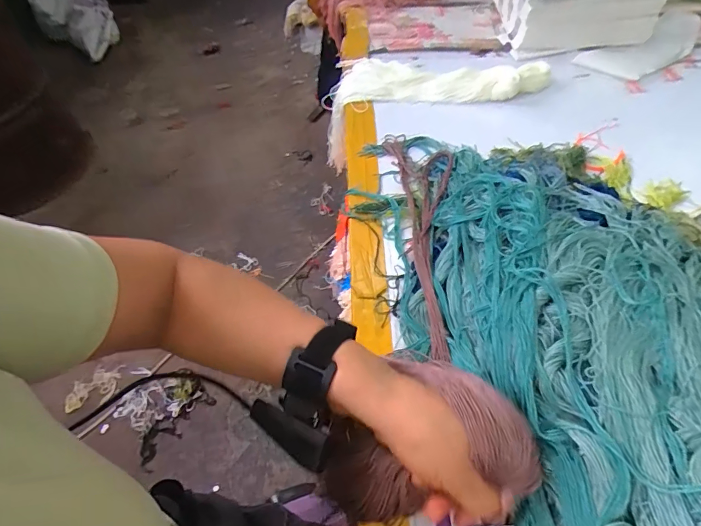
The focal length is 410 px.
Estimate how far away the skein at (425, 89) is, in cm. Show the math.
Opposite edges: (327, 157), (549, 65)
True span: about 43.1 cm
Span in the image = sqrt((549 - 327)^2 + (157 - 65)^2) = 240 px
Depth = focal length * true span / span in the image = 410 * 43.1 / 240 = 73.6 cm
